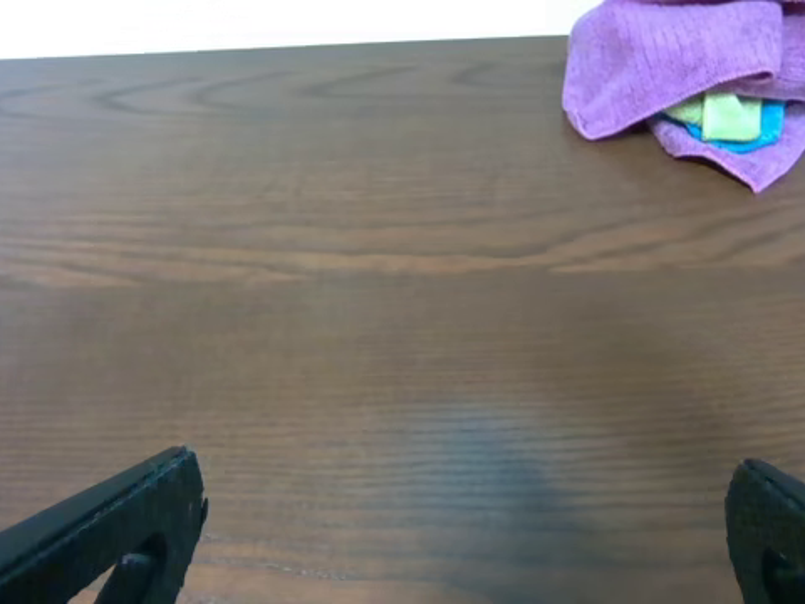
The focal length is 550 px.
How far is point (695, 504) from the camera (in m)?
0.224
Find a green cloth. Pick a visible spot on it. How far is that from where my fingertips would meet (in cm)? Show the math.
Where the fingertips would meet: at (460, 499), depth: about 9.5 cm
Green cloth: at (725, 111), depth: about 37.3 cm
Forward = object depth - fingertip depth = 37.3 - 9.5 = 27.8 cm
Right of the fingertips: about 18.2 cm
Down from the fingertips: about -16.5 cm
Straight-line distance = sqrt(forward^2 + right^2 + down^2) = sqrt(27.8^2 + 18.2^2 + (-16.5)^2) = 37.1 cm
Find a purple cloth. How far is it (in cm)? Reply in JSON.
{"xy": [661, 51], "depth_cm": 38.1}
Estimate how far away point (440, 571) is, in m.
0.210
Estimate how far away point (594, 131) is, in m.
0.409
